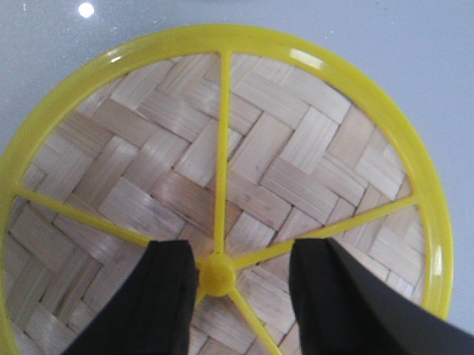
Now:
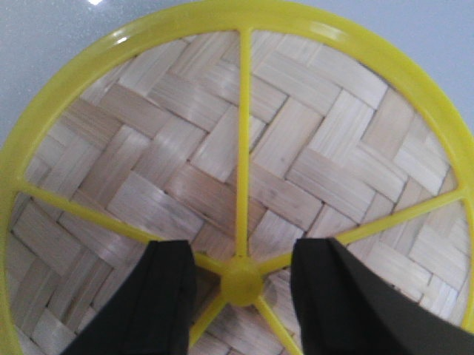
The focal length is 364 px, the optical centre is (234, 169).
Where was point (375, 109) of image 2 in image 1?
[339, 124]
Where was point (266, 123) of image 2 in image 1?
[242, 135]
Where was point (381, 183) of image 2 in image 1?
[344, 189]
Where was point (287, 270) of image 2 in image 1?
[260, 266]
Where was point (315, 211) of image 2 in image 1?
[285, 213]
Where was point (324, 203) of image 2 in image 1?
[293, 206]
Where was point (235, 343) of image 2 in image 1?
[212, 332]
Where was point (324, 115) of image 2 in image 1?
[293, 129]
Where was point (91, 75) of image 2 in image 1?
[86, 91]
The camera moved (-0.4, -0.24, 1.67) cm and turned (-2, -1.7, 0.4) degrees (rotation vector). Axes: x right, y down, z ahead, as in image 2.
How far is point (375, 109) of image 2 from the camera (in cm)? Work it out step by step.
Same point in image 1: (339, 124)
Lens distortion: small
Corrected for the turn = (339, 124) rotated by (2, 1.7, -0.4) degrees = (351, 110)
Shift in x = 351 - 375 = -24 px
Pixels from centre = 351 - 234 = 117 px
Depth = (focal length × move right - pixels from centre × move ahead) / shift = (364 × (-0.4) - 117 × 1.67) / (-24) = (-145.6 - 195.39) / (-24) = -340.99 / (-24) = 14.2 cm
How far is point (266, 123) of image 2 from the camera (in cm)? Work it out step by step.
Same point in image 1: (242, 135)
Lens distortion: small
Corrected for the turn = (242, 135) rotated by (2, 1.7, -0.4) degrees = (253, 122)
Shift in x = 253 - 266 = -13 px
Pixels from centre = 253 - 234 = 19 px
Depth = (focal length × move right - pixels from centre × move ahead) / shift = (364 × (-0.4) - 19 × 1.67) / (-13) = (-145.6 - 31.73) / (-13) = -177.33 / (-13) = 13.6 cm
